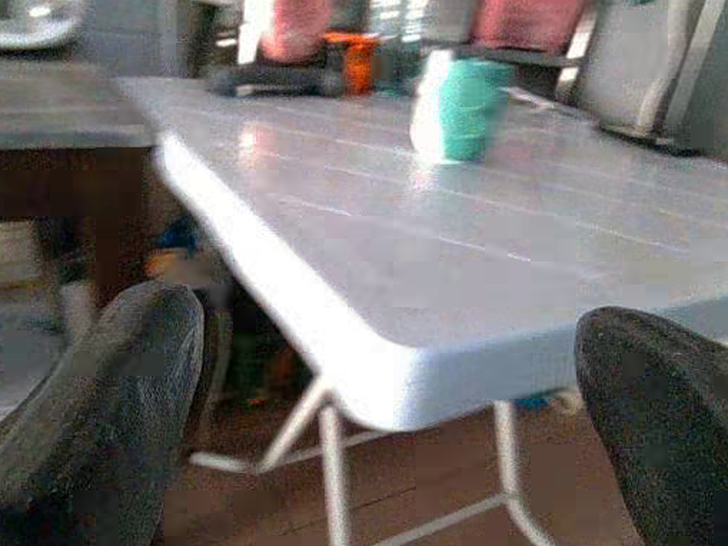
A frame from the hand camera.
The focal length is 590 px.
How much further away from here is the cup near column 461, row 109 than the spot at pixel column 441, row 390?
Answer: 28 cm
How much farther off is the spot at pixel column 614, row 149 than the spot at pixel column 595, row 356?
Answer: 70 cm
Need the farther of the spot at pixel column 499, row 5 and the spot at pixel column 577, row 212 from the camera.
Answer: the spot at pixel column 499, row 5
Say how far the spot at pixel column 158, row 116 is from the cup near column 461, row 109.
Answer: 33 cm
Need the farther of the spot at pixel column 158, row 116 and the spot at pixel column 674, row 340 from the camera.
Answer: the spot at pixel column 158, row 116
How far is the spot at pixel column 595, row 356 away from the spot at pixel column 577, row 212?
Answer: 42 cm
